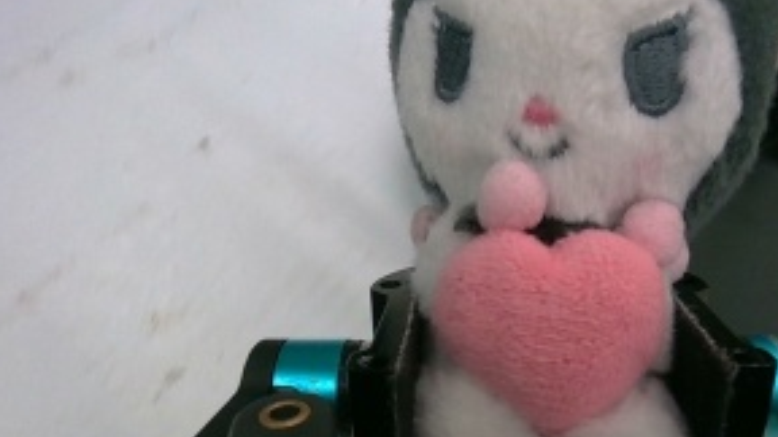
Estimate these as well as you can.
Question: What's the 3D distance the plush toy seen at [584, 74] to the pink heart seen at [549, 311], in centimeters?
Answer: 3.1

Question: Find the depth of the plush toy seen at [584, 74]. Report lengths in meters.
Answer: 0.077

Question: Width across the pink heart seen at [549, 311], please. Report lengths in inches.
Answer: 1.2

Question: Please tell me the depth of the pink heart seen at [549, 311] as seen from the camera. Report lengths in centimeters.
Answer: 7.5

